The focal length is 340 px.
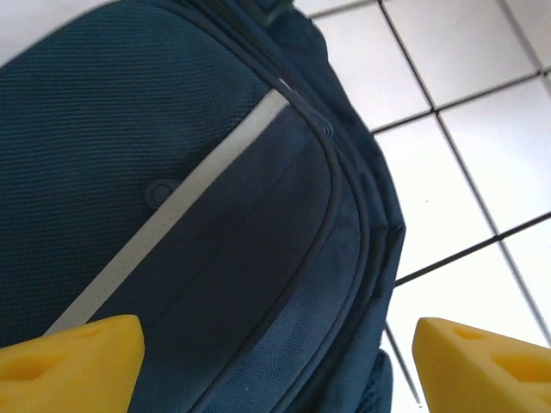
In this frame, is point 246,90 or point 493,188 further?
point 493,188

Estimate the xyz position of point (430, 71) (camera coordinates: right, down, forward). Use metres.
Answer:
(0.118, -0.103, 0.255)

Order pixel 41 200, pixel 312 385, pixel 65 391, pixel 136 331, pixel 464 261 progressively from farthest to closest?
pixel 464 261
pixel 312 385
pixel 41 200
pixel 136 331
pixel 65 391

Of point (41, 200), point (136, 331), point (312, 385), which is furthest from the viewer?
point (312, 385)

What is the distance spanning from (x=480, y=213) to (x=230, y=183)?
0.188 meters

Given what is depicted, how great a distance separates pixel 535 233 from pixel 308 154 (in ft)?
0.635

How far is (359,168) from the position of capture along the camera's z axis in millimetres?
179

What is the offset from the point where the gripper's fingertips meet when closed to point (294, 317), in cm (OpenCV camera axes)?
(0.7, 1.2, 5.2)

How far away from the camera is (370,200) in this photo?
181mm

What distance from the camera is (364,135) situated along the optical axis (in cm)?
19.2

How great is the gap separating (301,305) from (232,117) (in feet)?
0.291

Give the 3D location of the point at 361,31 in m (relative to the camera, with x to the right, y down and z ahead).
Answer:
(0.066, -0.134, 0.256)

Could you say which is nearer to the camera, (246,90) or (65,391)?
(65,391)

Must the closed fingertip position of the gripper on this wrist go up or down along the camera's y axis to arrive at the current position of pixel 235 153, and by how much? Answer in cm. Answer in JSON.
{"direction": "up", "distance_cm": 5.8}

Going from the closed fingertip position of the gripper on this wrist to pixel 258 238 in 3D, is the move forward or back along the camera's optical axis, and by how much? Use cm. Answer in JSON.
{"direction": "forward", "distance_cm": 4.8}

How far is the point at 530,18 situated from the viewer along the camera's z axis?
0.273 m

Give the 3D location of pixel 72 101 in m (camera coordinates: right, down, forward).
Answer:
(-0.089, -0.047, 0.149)

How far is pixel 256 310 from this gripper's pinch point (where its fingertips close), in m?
0.046

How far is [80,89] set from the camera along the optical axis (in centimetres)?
15.1

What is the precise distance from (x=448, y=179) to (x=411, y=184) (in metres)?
0.029

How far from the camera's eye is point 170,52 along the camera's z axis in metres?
0.157

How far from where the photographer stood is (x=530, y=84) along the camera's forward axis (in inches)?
10.28

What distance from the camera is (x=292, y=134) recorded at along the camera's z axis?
0.498 ft

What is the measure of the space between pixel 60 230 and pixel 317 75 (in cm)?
15.6

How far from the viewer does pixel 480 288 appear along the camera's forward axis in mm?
226

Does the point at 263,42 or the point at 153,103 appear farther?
the point at 263,42

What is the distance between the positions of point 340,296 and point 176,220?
0.082 meters
